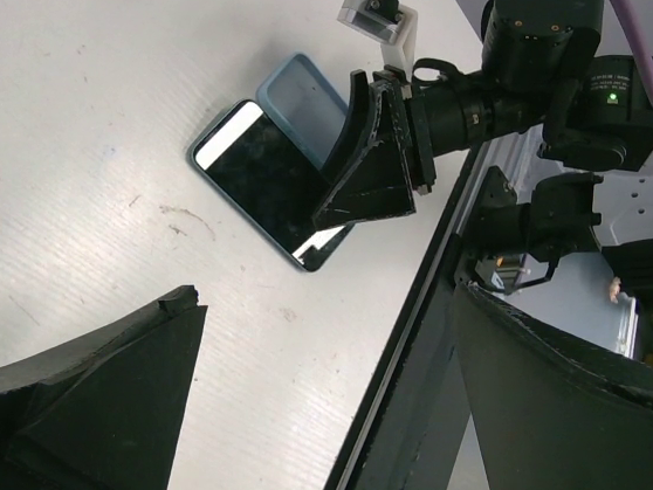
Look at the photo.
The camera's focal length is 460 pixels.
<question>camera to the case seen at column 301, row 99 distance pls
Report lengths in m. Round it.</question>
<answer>Maybe 0.42 m.</answer>
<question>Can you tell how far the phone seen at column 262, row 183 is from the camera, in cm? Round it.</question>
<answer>39 cm or so.</answer>
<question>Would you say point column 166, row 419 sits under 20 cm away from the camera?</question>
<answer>Yes.</answer>
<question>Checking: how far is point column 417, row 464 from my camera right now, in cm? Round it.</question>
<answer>Roughly 48 cm.</answer>
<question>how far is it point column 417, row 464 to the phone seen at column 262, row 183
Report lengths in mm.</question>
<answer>~330 mm</answer>
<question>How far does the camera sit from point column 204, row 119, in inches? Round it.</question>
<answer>15 in from the camera.</answer>
